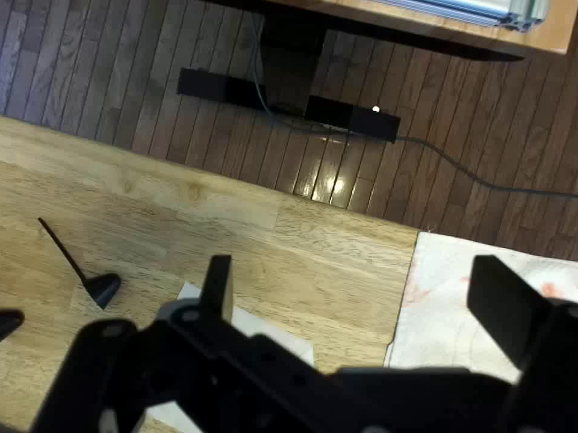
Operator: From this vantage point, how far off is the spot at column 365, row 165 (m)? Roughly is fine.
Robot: 1.35m
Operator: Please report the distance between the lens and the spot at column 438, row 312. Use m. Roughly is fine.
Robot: 0.45m
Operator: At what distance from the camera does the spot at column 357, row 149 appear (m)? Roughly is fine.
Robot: 1.35m
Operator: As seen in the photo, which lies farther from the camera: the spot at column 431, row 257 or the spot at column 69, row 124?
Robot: the spot at column 69, row 124
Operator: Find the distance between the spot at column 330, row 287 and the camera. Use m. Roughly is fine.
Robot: 0.44m
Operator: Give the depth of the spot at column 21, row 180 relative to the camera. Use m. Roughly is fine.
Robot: 0.44m
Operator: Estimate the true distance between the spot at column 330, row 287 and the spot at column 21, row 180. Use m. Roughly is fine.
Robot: 0.33m
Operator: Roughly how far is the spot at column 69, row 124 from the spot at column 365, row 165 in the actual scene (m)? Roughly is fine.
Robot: 0.90m
